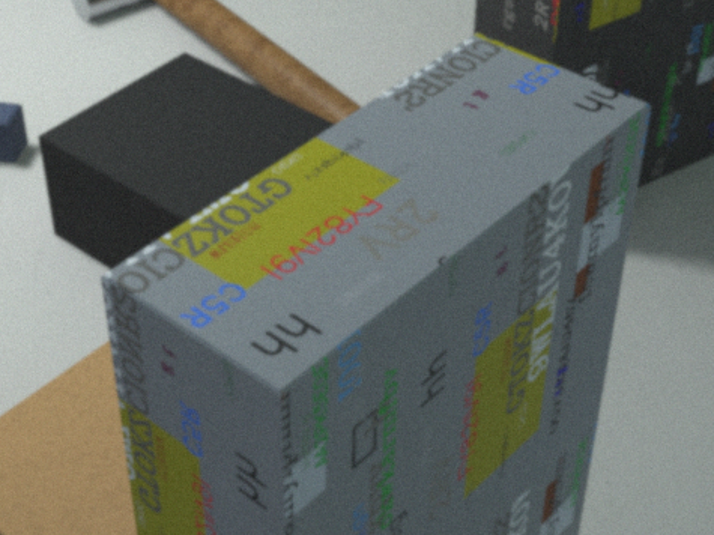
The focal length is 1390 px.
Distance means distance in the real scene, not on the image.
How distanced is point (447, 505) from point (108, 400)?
0.183m

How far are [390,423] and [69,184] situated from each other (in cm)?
36.3

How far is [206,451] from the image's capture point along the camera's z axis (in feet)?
1.139

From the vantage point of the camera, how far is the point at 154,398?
35.3 centimetres

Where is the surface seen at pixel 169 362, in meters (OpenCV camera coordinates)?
(-0.046, 0.023, 0.337)

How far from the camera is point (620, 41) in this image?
2.204 ft

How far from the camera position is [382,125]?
0.388 metres

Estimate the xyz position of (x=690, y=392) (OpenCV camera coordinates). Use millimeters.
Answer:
(148, 56, 636)

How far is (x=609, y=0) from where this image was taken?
65.1cm

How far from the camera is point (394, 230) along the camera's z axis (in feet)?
1.158

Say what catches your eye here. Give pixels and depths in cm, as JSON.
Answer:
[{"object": "box", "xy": [385, 350], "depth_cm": 33.9}, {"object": "hammer", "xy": [209, 18], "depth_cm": 84.1}]

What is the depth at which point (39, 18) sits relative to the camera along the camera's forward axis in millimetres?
886

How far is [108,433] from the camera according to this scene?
20.92 inches
